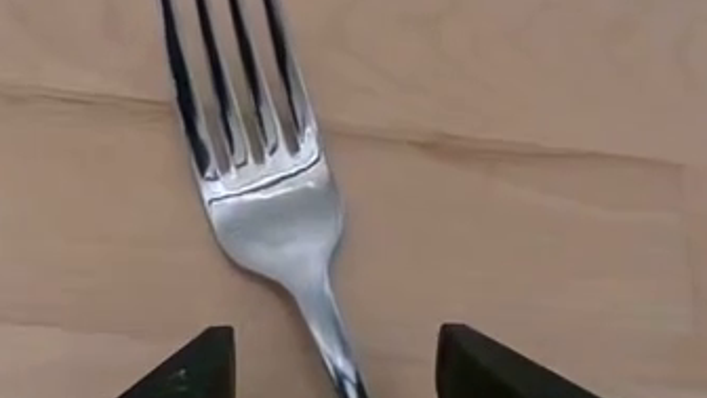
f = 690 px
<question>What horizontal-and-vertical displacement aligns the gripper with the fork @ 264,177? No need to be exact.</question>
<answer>left 0.01 m, up 0.02 m</answer>
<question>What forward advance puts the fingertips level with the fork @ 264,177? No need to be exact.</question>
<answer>0.04 m</answer>
